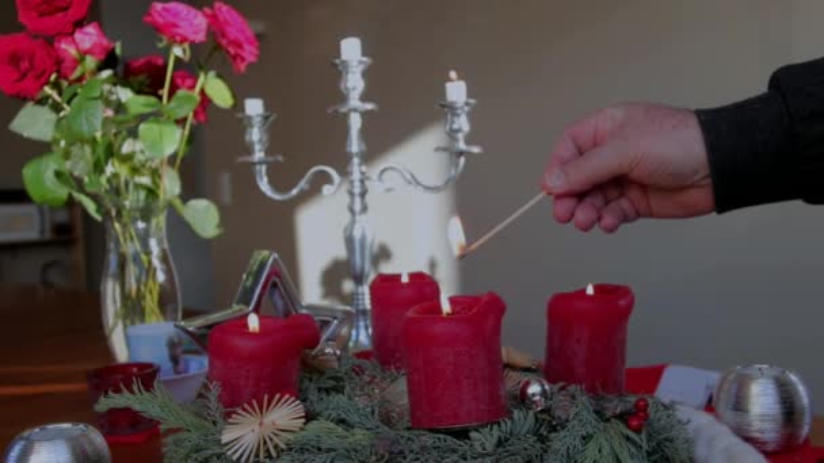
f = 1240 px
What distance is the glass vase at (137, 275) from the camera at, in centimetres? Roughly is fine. It's roughly 117 centimetres from the lens.
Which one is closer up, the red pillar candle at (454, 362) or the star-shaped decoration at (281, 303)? Closer: the red pillar candle
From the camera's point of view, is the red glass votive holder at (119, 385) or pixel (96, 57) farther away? pixel (96, 57)
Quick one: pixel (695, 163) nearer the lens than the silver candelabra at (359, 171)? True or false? true
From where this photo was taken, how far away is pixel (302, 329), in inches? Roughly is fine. The camera is 33 inches from pixel (302, 329).
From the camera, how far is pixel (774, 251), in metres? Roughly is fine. 1.64 metres.
